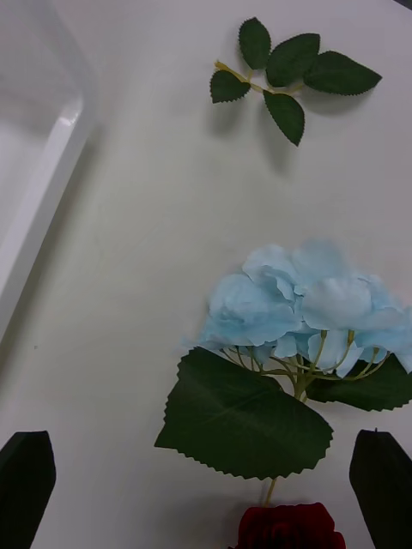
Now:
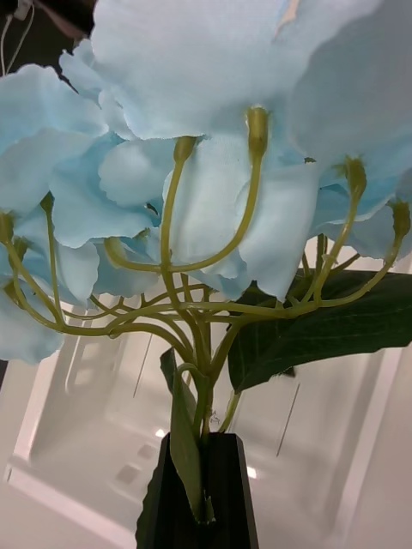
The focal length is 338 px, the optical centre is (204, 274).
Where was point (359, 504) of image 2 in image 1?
out of view
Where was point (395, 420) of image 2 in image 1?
[15, 406]
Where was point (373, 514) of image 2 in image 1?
out of view
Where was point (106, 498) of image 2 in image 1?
out of view
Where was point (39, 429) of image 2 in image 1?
out of view
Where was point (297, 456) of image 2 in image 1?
out of view
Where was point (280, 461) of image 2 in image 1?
out of view
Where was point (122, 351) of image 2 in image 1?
out of view
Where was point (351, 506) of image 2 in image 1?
out of view
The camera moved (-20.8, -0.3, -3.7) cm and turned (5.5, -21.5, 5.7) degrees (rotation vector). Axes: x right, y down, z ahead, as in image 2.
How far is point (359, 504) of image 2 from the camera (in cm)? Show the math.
Match in image 1: out of view, so can't triangulate
Depth ≈ 31.1 cm
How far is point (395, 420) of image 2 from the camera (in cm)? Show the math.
Match in image 1: (15, 406)
Lens distortion: small
Without the rotation = (15, 406) rotated by (-5.5, 21.5, -5.7) degrees = (168, 438)
Parallax in x = 168 - 395 = -227 px
Pixels from centre = 168 - 204 = -36 px
Depth = (focal length · move right - pixels from centre · move ahead) / parallax = (338 · (-20.8) - (-36) · (-3.7)) / (-227) = (-7030.4 - 133.2) / (-227) = -7163.6 / (-227) = 31.6 cm
